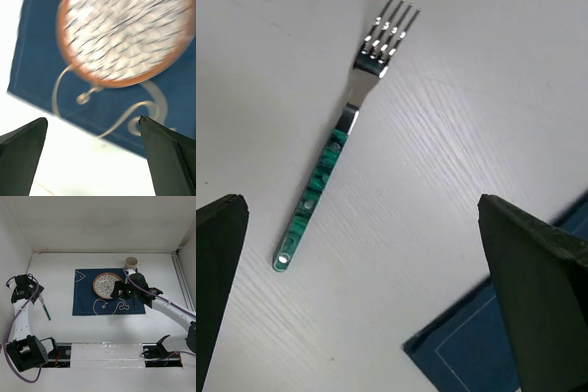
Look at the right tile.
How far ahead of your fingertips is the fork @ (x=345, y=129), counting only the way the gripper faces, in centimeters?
11.2 centimeters
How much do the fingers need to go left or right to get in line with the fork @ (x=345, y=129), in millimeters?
left: 17 millimeters
